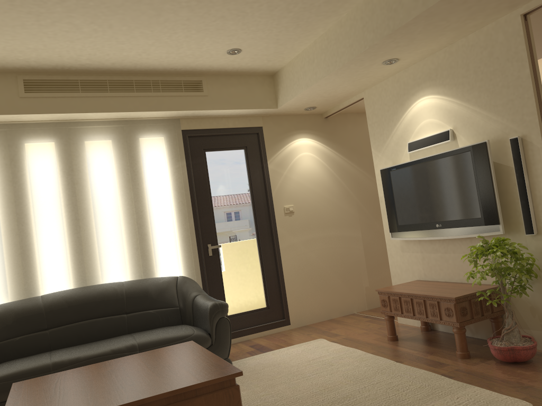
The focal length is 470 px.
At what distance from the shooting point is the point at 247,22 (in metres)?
4.02

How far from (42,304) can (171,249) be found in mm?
1374

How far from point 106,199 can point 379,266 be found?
354cm

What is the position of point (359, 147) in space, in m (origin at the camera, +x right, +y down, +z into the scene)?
(1.18, -0.75, 6.29)

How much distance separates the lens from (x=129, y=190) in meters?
4.97

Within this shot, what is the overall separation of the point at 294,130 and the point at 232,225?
1.44 metres

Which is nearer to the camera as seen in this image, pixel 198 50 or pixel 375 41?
pixel 375 41

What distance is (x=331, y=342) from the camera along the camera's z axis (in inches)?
187

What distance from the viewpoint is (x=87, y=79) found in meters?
4.63

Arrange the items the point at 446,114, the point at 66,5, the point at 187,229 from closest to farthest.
1. the point at 66,5
2. the point at 446,114
3. the point at 187,229

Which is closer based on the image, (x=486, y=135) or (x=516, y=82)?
(x=516, y=82)

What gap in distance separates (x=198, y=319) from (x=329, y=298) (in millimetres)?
2029

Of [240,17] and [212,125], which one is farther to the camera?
[212,125]

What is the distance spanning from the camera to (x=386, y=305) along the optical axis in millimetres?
4467

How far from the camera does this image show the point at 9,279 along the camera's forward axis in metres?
4.42

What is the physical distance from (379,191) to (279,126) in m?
1.50

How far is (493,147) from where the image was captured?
3833 mm

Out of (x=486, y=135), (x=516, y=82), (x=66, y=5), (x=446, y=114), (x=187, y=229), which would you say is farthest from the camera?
(x=187, y=229)

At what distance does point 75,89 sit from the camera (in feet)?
15.0

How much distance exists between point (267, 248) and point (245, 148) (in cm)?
122

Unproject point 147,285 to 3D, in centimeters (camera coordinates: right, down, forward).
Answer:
(-121, 81, 460)

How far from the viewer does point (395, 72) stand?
4712 mm

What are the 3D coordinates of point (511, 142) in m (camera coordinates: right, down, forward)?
(1.86, -0.47, 3.64)
